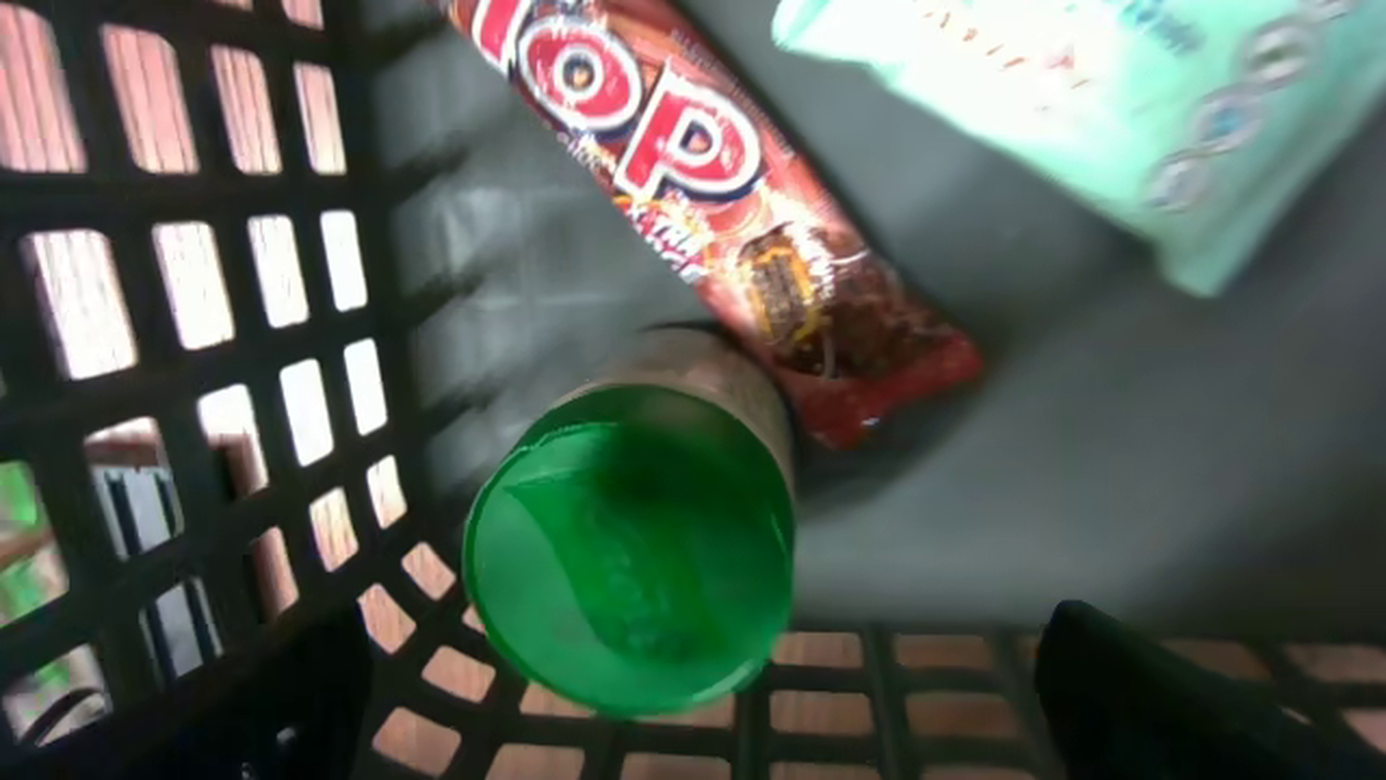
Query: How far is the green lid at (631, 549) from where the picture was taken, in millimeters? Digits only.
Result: 135
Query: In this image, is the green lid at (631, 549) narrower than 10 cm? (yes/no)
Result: Yes
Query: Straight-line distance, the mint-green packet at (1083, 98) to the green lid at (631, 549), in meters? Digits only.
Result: 0.14
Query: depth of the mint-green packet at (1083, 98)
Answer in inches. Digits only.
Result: 6
